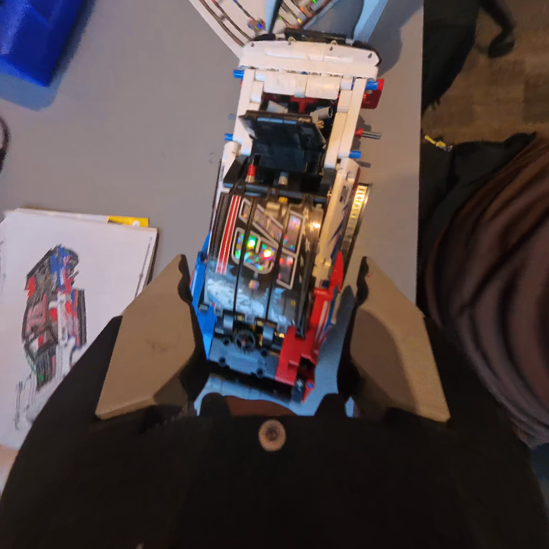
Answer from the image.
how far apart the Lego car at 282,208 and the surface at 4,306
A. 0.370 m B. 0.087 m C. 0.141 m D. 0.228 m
A
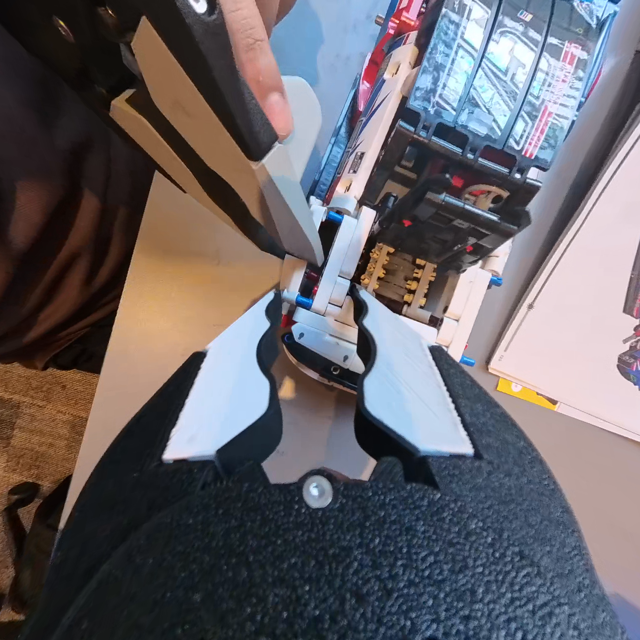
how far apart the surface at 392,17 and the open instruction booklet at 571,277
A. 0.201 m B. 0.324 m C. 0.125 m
A
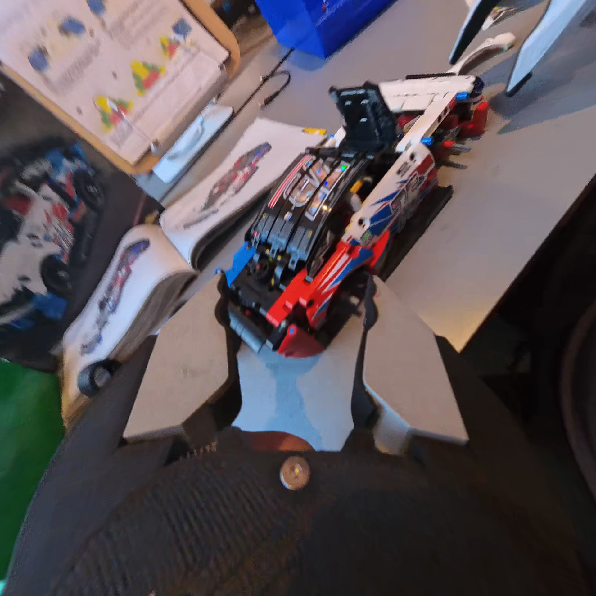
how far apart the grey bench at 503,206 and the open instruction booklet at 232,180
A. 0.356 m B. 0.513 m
A
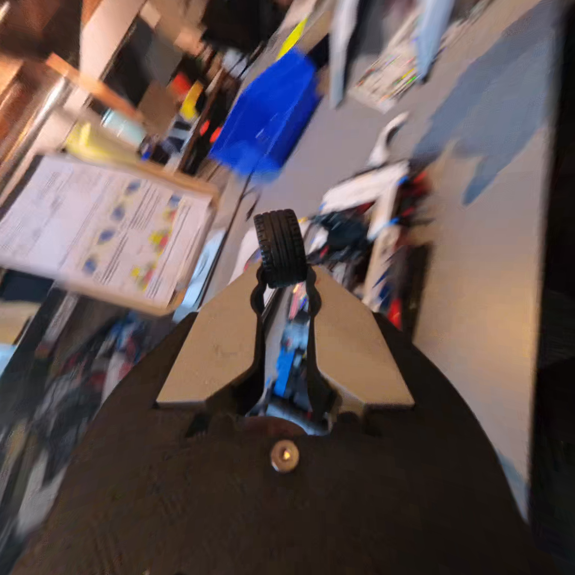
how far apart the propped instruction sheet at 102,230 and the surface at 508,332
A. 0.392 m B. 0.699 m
B
